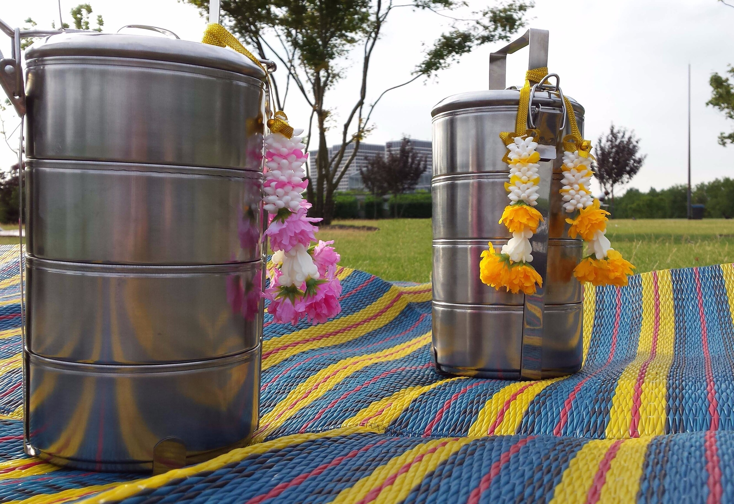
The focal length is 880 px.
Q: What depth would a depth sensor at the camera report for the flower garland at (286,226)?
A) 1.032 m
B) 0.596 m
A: B
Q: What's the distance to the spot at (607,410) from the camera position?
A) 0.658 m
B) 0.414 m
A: A
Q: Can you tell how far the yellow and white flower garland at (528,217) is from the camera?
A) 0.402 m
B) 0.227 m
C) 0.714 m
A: C
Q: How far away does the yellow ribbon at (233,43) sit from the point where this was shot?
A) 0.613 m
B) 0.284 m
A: A
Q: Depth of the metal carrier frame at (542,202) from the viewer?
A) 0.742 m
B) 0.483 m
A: A
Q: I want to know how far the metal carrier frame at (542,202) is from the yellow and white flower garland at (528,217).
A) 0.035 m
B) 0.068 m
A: A
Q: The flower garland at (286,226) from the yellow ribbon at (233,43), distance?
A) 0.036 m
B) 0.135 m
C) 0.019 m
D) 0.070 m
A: B
